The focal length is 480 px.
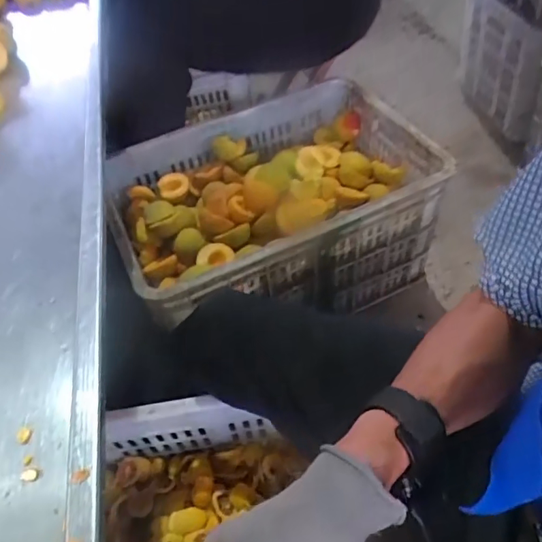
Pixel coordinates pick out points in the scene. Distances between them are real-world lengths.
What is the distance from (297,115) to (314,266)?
0.377 meters

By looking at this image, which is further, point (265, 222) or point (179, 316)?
point (265, 222)

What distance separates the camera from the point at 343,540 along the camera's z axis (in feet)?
0.799

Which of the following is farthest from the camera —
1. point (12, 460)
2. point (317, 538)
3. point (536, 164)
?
point (12, 460)

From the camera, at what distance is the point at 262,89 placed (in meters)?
1.185

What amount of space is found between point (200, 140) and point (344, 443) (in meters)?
0.715

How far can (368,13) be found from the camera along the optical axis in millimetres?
1148

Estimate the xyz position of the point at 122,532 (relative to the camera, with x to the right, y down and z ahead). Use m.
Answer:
(-0.180, 0.317, 0.582)

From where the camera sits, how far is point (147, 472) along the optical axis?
60.4 cm

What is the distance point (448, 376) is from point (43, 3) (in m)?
1.132

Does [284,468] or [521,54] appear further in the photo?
[521,54]

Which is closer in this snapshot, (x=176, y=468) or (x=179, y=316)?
(x=176, y=468)

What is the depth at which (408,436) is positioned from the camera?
293 millimetres

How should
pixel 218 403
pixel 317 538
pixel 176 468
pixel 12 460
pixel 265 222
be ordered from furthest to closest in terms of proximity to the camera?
pixel 265 222 > pixel 176 468 > pixel 218 403 > pixel 12 460 > pixel 317 538

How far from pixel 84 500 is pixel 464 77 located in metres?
1.421

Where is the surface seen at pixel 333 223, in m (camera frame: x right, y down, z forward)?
(0.092, -0.070, 0.709)

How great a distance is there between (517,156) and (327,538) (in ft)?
3.927

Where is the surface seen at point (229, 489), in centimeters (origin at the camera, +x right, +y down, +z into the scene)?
(-5.0, 26.5, 58.1)

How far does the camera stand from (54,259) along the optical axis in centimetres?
56.4

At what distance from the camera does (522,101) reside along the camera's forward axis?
1.166m

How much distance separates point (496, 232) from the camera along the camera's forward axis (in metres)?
0.355

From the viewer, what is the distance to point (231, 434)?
0.602 metres

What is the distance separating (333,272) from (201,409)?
14.65 inches
